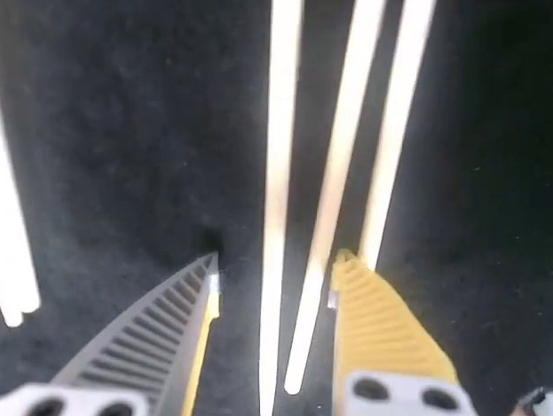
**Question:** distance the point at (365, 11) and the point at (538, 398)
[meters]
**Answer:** 0.165

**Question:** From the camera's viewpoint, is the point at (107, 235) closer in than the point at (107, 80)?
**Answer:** no

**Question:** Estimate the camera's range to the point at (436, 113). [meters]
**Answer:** 0.108

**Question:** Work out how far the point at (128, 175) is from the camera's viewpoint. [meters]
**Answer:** 0.111

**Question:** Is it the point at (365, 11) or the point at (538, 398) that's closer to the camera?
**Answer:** point at (365, 11)

